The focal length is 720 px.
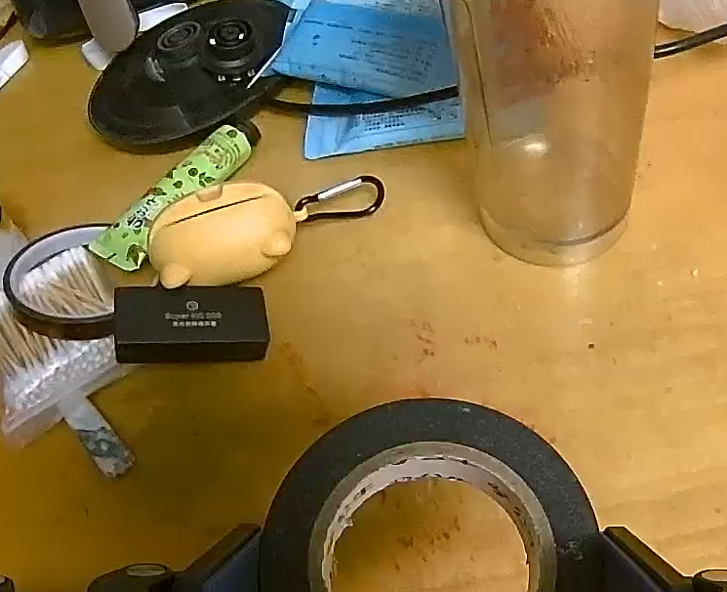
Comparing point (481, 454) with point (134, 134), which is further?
point (134, 134)

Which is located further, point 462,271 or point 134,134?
point 134,134

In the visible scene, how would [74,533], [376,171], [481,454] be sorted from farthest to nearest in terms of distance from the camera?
[376,171] > [74,533] > [481,454]

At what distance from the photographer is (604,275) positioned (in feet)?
1.015

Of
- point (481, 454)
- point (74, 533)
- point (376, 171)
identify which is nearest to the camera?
point (481, 454)

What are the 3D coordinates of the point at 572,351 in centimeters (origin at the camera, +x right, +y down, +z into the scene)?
(8.6, 2.2, 29.3)

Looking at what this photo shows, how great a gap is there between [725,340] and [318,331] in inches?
6.93

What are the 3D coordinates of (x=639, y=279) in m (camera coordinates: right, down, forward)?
(0.120, -0.008, 0.304)

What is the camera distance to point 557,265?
12.48 inches

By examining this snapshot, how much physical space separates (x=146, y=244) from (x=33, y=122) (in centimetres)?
23.5

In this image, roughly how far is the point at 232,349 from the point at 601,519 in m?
0.167

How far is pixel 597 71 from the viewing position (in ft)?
0.759

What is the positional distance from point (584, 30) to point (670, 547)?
7.15 inches

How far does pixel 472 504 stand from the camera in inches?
10.38

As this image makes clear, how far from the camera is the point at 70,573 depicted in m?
0.285

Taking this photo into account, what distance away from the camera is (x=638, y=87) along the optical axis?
9.73 inches

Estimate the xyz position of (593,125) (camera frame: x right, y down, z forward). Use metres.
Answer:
(0.082, -0.063, 0.252)

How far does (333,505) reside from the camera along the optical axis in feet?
0.400

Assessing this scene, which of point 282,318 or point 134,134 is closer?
point 282,318

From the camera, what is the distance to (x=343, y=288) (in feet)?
1.102

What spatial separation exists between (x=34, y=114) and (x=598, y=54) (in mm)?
421

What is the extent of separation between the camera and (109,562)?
28.5cm

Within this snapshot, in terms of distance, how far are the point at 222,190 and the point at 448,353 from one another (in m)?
0.127
